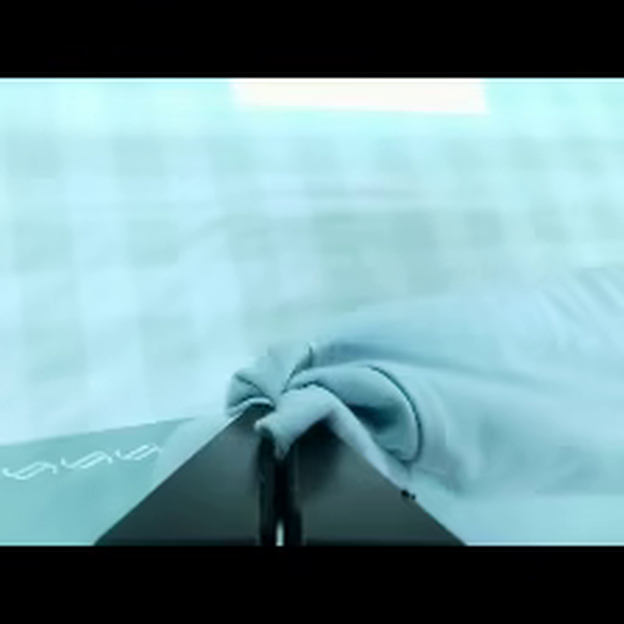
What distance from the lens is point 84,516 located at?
16.58 inches

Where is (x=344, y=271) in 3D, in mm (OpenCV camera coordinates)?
(44, -42, 553)

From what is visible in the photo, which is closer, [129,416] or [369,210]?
[129,416]

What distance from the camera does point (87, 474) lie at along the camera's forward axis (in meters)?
0.430

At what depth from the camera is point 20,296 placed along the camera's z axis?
457 mm

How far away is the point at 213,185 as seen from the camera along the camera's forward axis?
1.769ft

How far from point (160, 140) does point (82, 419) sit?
232 millimetres

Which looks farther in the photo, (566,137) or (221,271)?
(566,137)

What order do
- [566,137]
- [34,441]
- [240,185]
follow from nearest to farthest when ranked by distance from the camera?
[34,441] < [240,185] < [566,137]

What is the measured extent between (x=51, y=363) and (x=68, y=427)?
45 mm

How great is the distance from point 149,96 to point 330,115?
0.531 feet

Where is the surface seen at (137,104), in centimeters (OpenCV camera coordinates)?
(-12.3, -17.6, 53.9)

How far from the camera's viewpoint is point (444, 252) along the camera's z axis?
595 millimetres

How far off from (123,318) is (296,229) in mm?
162

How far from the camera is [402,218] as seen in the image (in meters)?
0.592

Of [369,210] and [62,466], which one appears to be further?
[369,210]

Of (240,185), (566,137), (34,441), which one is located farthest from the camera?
(566,137)

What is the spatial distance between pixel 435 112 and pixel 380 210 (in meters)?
0.137

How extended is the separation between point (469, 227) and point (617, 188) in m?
0.202

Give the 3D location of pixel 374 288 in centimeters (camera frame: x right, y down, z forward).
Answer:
(7.0, -2.9, 55.8)

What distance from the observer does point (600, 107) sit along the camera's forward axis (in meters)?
0.730

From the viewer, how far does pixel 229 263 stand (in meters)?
0.520

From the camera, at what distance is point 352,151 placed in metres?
0.599
